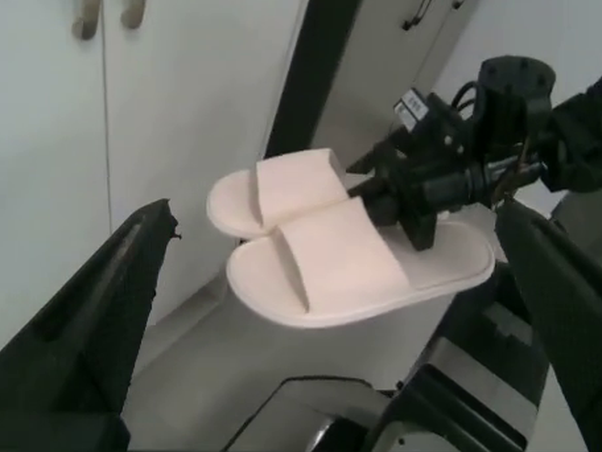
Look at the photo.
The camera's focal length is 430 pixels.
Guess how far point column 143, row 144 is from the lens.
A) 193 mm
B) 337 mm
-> B
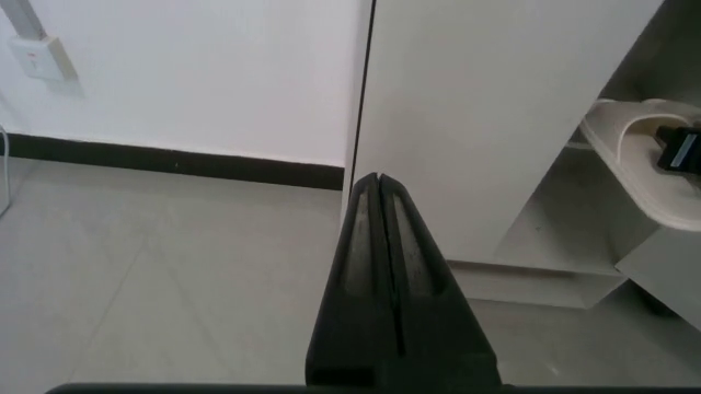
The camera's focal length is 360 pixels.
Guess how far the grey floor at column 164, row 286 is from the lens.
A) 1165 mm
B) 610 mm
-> B
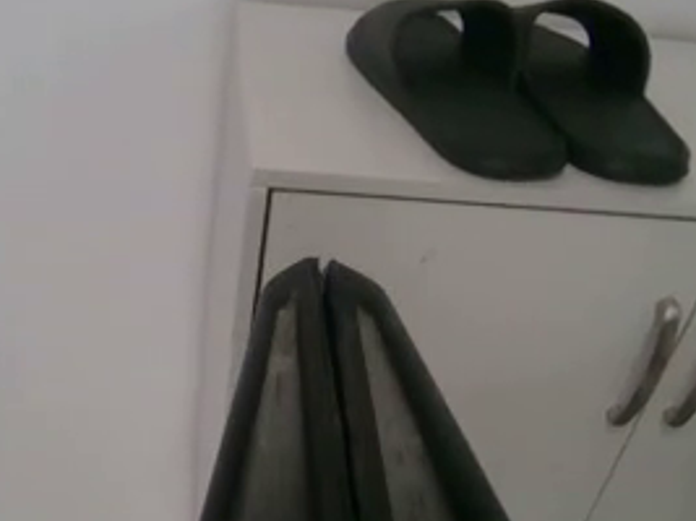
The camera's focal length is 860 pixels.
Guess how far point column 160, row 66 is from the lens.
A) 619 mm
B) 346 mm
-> A
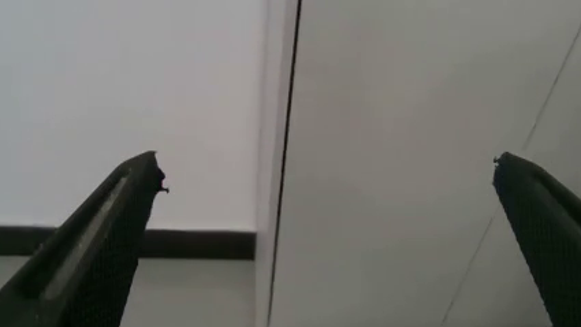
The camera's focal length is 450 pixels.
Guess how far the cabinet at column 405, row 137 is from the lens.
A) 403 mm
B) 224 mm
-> A
